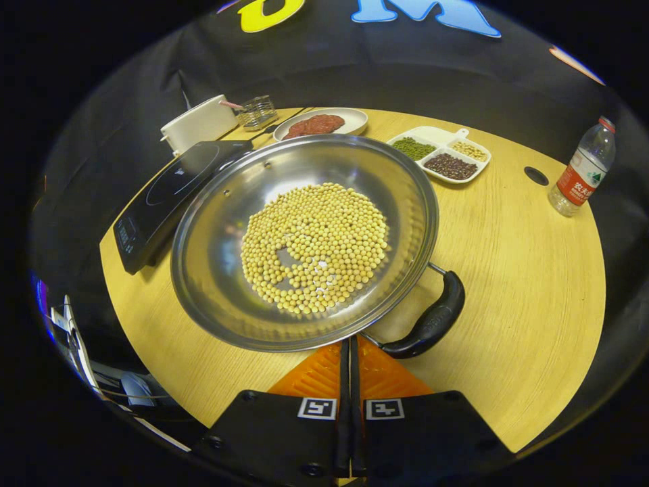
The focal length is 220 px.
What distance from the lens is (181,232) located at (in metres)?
0.211

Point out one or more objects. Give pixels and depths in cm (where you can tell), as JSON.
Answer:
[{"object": "cooktop", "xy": [167, 193]}, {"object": "steel pot", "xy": [214, 271], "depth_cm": 21.2}, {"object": "water bottle", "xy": [580, 176]}]

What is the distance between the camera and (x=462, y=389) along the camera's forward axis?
0.399ft

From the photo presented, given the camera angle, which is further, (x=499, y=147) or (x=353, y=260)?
(x=499, y=147)

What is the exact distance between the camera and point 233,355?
193 mm

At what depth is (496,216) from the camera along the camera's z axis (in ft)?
0.713

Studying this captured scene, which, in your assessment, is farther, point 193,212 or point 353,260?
point 193,212

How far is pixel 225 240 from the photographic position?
241 millimetres

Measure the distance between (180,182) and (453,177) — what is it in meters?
0.478

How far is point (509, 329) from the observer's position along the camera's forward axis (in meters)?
0.140

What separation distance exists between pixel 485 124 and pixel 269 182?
51.4 cm

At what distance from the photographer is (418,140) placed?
327mm

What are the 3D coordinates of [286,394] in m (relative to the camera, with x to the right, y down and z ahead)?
(-0.020, 0.079, 0.077)

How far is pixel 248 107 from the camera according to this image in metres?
0.461

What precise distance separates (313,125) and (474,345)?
0.506 m

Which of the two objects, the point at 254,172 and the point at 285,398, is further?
the point at 254,172

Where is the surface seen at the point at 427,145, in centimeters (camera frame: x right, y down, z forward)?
(17.4, -19.7, 31.3)

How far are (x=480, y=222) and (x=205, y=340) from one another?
378 millimetres
